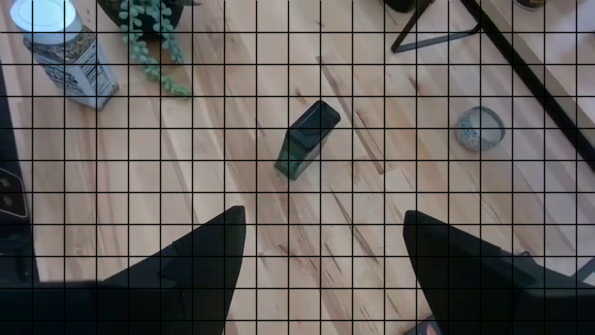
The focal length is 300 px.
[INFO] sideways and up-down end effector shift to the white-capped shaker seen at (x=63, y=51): Left: 0.22 meters / up: 0.06 meters.
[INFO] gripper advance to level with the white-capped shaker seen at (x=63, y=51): 0.18 meters.
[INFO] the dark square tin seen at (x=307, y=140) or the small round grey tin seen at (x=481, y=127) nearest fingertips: The dark square tin.
